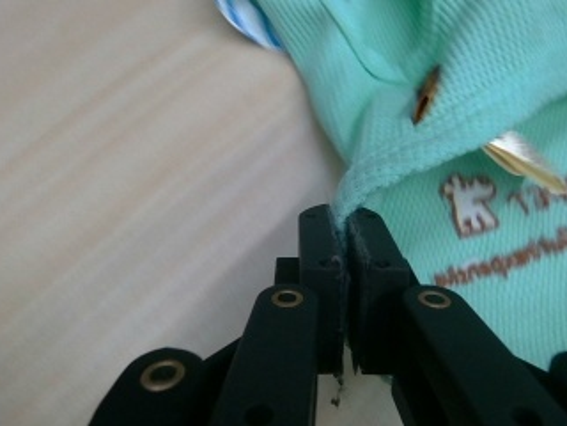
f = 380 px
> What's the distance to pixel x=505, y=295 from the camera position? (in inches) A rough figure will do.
4 in
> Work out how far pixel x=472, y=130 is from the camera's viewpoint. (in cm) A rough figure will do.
11 cm
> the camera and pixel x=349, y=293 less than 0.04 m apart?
no
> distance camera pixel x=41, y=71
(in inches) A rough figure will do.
7 in
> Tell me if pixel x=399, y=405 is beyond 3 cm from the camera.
yes
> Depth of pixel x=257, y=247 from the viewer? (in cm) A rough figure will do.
14 cm
